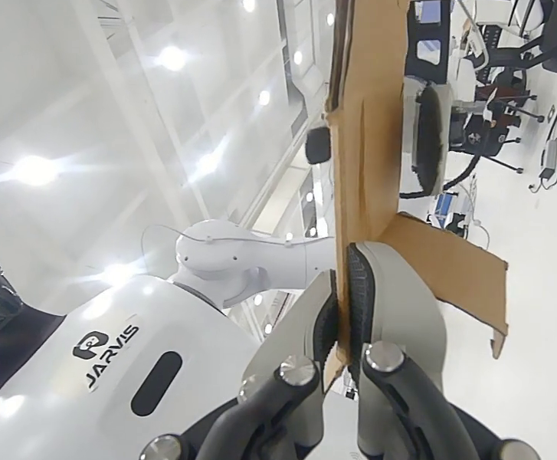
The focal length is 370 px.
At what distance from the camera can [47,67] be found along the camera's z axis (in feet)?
12.076

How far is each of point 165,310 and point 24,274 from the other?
4.221 m

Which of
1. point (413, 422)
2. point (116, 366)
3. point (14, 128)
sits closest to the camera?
point (413, 422)

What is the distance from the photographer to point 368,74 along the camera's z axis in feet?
0.424

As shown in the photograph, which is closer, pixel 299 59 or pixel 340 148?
pixel 340 148

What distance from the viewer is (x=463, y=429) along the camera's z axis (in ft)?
0.205

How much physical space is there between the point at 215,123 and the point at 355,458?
547.9 cm

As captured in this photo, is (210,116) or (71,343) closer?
(71,343)

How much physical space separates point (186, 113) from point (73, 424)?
5.106 metres

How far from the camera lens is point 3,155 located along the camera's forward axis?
11.667 ft

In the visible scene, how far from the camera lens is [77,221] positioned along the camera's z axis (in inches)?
168.15

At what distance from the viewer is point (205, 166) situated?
5.537m

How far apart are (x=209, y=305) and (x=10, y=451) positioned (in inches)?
9.90

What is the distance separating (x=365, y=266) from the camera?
4.21 inches

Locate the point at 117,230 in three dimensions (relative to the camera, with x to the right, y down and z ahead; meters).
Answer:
(-1.870, 0.019, 4.681)

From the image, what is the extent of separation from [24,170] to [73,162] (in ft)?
1.522

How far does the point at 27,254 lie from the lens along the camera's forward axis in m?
3.893

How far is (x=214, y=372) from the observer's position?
412mm

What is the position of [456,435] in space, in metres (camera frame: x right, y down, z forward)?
(0.033, 0.038, 0.061)

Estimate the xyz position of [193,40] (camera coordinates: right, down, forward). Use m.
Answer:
(-0.981, -2.278, 4.851)

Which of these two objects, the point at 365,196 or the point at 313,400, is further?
the point at 365,196

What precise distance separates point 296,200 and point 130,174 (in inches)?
108.46

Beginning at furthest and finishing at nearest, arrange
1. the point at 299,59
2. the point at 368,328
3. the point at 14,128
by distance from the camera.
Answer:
the point at 299,59 → the point at 14,128 → the point at 368,328
